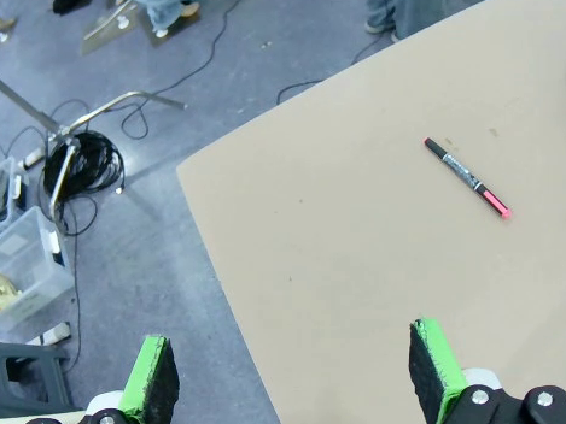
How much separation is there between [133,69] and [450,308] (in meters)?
2.005

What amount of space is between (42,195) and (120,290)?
0.727 metres

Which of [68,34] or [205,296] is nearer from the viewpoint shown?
[205,296]

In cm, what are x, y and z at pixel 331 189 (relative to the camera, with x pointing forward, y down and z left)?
(51.3, -2.6, -5.7)

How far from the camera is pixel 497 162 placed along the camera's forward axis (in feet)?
1.538

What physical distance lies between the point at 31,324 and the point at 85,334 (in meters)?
0.330

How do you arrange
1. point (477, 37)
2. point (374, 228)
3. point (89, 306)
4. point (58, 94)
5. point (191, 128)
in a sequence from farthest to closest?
point (58, 94)
point (191, 128)
point (89, 306)
point (477, 37)
point (374, 228)

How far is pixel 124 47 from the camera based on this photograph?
82.59 inches

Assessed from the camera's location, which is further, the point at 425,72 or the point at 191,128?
the point at 191,128

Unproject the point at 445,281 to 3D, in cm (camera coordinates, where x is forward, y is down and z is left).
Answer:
(43.7, 7.3, -17.2)

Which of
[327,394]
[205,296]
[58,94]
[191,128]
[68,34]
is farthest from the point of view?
[68,34]

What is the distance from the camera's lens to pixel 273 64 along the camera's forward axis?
176.9 centimetres

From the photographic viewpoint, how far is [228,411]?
1.311m

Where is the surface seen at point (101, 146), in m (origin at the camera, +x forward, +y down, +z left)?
(1.843, -0.299, 0.814)

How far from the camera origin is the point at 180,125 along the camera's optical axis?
1.786m

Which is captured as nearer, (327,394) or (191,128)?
(327,394)

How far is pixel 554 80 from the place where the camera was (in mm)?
484

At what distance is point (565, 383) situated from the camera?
1.179 ft

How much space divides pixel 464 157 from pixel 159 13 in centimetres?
186.5

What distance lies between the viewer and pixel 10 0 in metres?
2.857

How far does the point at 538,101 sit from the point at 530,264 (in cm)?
21.5

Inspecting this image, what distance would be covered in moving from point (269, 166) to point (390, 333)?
0.250 metres

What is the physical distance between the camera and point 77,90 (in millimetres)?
2086
